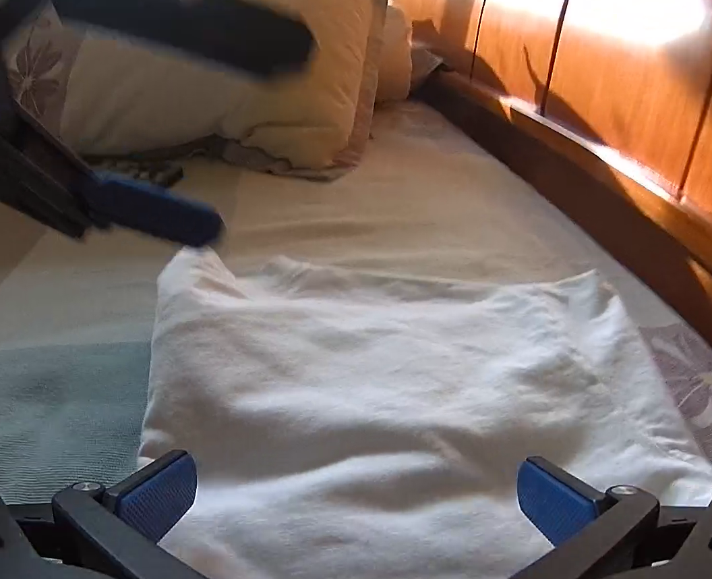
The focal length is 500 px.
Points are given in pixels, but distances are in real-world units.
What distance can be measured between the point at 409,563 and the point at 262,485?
0.056 m

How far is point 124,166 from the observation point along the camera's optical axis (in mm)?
498

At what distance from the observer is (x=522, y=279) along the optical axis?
334 mm

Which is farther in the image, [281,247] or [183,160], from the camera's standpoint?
[183,160]

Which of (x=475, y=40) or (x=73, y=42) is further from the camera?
(x=475, y=40)

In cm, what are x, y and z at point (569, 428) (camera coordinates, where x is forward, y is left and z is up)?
(17.9, -8.4, -5.3)

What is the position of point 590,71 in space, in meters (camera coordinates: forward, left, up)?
(0.453, -0.242, 0.234)

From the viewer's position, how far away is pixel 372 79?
0.602 metres

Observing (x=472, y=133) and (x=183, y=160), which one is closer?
(x=183, y=160)

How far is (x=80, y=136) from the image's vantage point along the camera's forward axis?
0.506 meters

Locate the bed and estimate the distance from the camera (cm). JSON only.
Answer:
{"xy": [5, 364], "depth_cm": 22.8}

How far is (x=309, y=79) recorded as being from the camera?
505mm

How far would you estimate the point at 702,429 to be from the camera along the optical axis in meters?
0.209

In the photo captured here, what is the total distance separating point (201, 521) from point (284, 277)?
167 millimetres

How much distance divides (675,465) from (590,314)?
0.105 m

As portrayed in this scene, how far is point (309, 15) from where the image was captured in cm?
52.4

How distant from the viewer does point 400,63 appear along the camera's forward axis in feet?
2.471

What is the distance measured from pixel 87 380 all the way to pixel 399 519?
16.9cm
